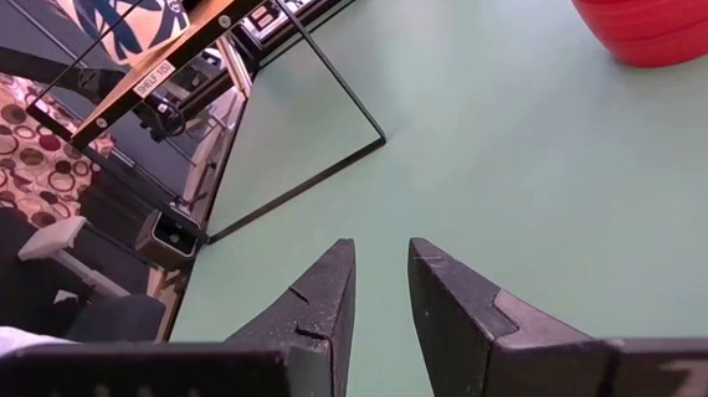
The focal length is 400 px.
Question: In terms of distance from the camera, by what margin does the point at (132, 303) exceed the point at (406, 3)? Round it.
Answer: 0.67 m.

Question: Find the depth of the point at (594, 243). Round it.
Answer: 0.17 m.

Question: Is the camera more than 2 m away from the point at (144, 328)?
Answer: No.

Question: Find the distance between the red mug at (665, 14) and the camera. Round it.
Answer: 0.18 m.

Question: what depth is the point at (460, 305) at
Round it.
Answer: 0.07 m.

